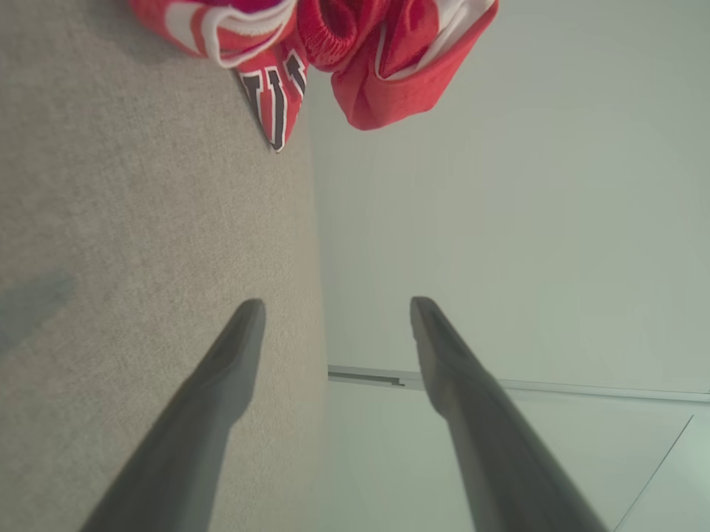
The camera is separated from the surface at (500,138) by 24.6 in.
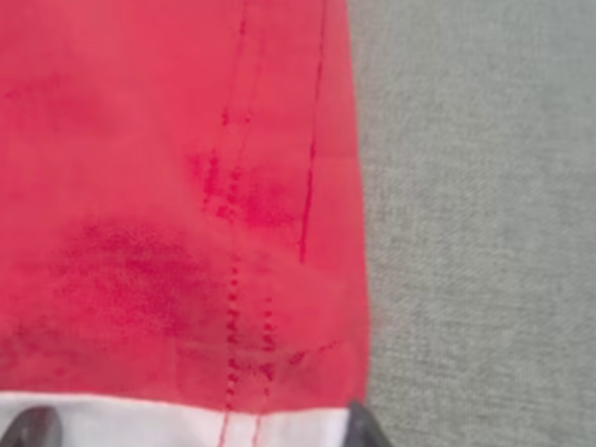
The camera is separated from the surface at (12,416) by 3.7 in.
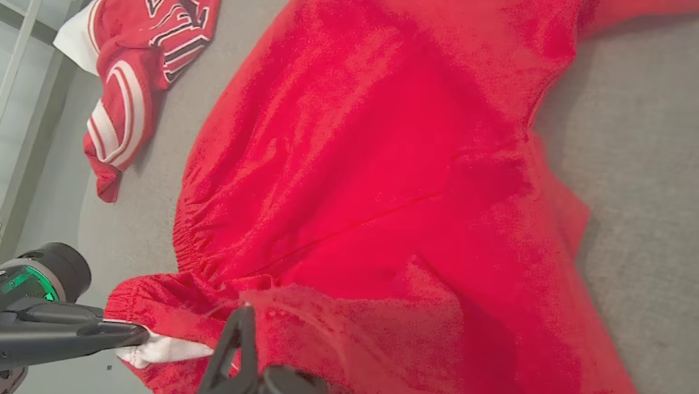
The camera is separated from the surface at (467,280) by 6.4 in.
